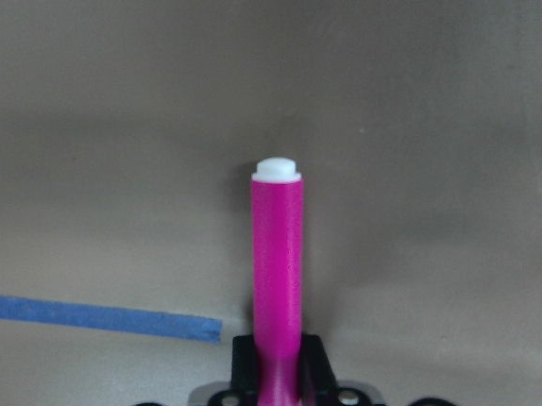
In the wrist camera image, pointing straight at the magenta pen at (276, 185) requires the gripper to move up.
